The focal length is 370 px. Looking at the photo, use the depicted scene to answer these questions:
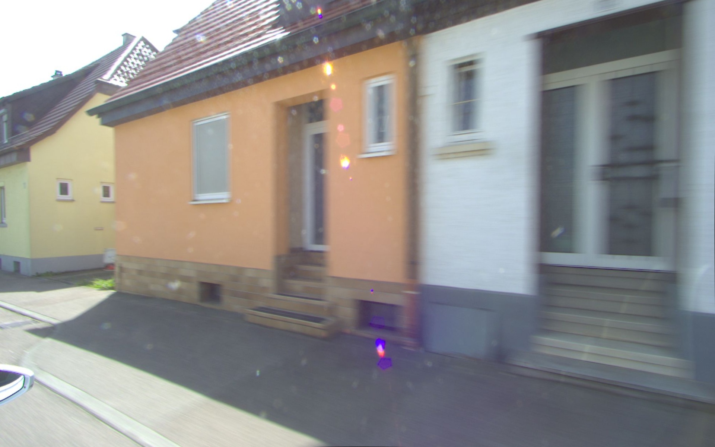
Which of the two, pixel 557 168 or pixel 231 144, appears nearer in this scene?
pixel 557 168

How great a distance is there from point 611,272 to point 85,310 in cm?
811

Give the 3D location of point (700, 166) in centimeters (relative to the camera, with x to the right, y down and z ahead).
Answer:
(277, -50, 296)

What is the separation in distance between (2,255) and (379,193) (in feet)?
51.1

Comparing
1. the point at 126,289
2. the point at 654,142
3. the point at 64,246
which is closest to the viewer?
the point at 654,142

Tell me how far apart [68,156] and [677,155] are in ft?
50.8

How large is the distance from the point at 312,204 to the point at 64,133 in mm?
11025

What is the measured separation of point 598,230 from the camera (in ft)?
13.0

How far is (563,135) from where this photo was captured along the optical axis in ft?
13.6

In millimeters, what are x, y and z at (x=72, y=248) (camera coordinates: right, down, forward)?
(-9588, 591, 12267)

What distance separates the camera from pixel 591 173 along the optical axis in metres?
3.99

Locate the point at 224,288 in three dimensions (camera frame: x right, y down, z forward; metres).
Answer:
(-2.25, 0.93, 6.14)

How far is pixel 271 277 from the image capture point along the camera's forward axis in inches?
217

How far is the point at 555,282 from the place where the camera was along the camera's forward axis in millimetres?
4208

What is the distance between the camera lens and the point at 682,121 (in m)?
3.53

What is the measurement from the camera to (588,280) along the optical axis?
13.2ft

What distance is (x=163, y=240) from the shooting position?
7.23 m

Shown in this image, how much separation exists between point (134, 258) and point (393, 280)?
6.20 metres

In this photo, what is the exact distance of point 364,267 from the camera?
15.3 feet

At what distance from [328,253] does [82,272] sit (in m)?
10.8

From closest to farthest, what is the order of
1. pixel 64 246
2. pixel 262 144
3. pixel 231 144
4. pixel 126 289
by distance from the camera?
1. pixel 262 144
2. pixel 231 144
3. pixel 126 289
4. pixel 64 246

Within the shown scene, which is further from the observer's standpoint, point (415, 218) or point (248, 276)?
point (248, 276)

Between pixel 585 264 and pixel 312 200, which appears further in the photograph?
pixel 312 200
